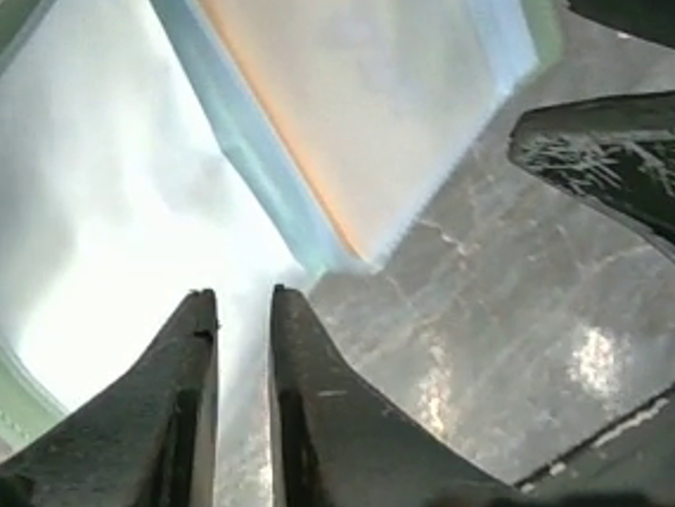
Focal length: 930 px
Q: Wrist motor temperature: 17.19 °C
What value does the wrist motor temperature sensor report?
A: The wrist motor temperature sensor reports 17.19 °C.
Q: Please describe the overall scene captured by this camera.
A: The view looks past two dark gripper fingers towards a grey, marbled surface with bright reflections. A pale angular object with bluish and orange edging extends from the top of the frame, beside a glossy white area with a green rim at the left. A dark, scuffed, pointed object enters from the right.
Q: Give me the direct distance from pixel <62, 185> to the point at pixel <335, 17>. I need it in centimeters. A rough figure will do. Number only.
A: 6
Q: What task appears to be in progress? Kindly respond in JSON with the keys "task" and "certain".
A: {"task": "possibly positioning the gripper near a pale angular object with blue and orange edging", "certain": false}
Q: What depth does the camera see pixel <62, 185> at (centimeters)? A rough figure will do. Number only.
A: 15
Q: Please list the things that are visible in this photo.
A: The photo shows dark gripper fingers, a pale angular object with blue and orange edging, a shiny white surface with a green rim, another dark pointed object at the right, and a grey marbled surface.
Q: Depth check: which is nearer the camera, pixel <436, 119> or the point at pixel <335, 17>?
A: point at pixel <335, 17>
Q: Measured from the camera, is pixel <519, 202> farther than pixel <356, 233>? True or false?
A: True
